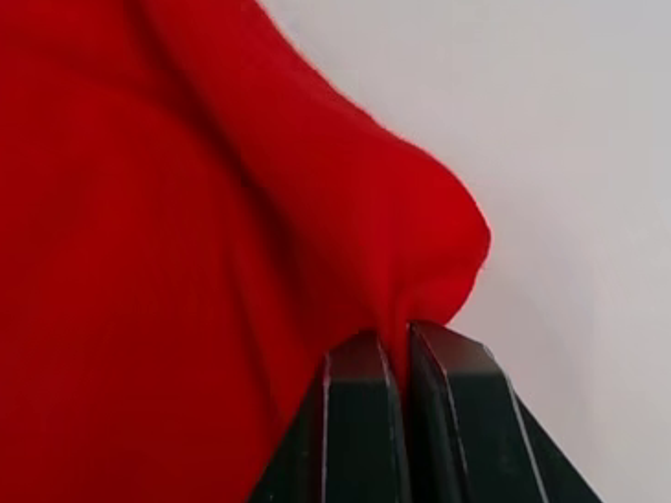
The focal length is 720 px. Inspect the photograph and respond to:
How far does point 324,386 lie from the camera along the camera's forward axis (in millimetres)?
75

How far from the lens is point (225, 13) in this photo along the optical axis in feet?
0.601

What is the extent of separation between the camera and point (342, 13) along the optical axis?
0.647 feet

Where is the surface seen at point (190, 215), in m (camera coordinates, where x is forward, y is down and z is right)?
(0.161, -0.008, -0.032)

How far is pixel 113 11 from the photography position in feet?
0.666

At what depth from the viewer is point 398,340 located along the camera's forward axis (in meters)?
0.087

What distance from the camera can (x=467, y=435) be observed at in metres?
0.065

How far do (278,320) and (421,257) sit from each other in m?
0.036

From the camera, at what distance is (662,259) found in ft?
0.468

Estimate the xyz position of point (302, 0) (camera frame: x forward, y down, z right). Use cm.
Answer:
(20.2, -7.0, -0.9)

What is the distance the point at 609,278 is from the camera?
139mm

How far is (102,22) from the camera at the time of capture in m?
0.201

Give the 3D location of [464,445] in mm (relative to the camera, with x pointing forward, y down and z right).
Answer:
(64, 18, 12)
